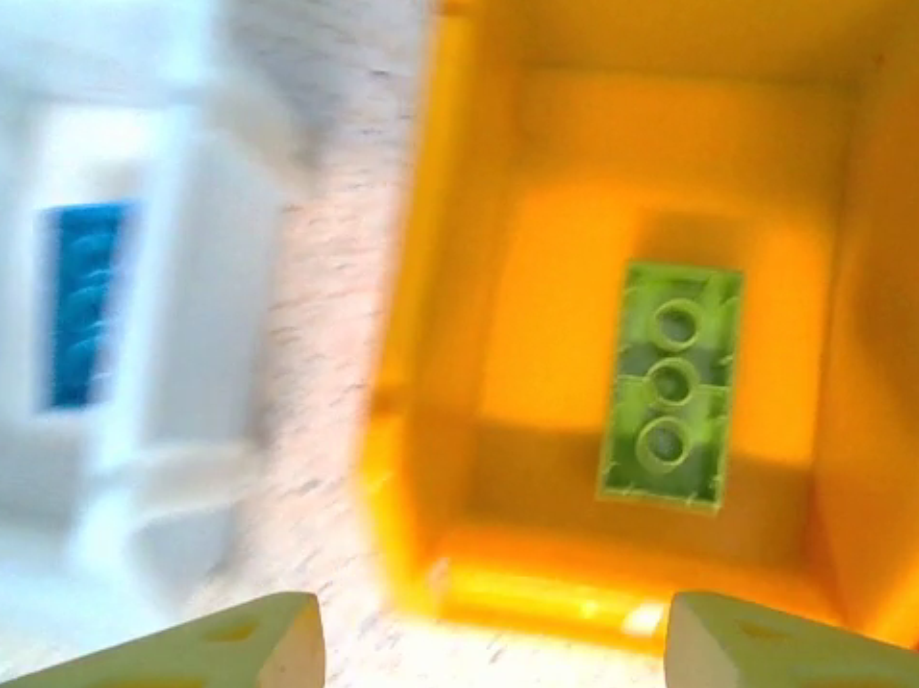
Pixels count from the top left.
1. Is the gripper to the left of the lime-green brick at [671, 381] in the image? Yes or no?
Yes
2. Is the tool tip closer to the blue brick at [85, 302] or the white bin at [191, 266]?
The white bin
3. How far in front of the tool tip does the yellow bin at [410, 360] sit along the tool axis, ignoring sideways offset, in centimeters?
7.3 centimetres
4. Is the yellow bin at [410, 360] rightward of where the gripper currently is? Yes or no?
No
5. How far does the arm still need to advance before the fingertips are even with the lime-green brick at [671, 381], in centimeters?
11.0 centimetres
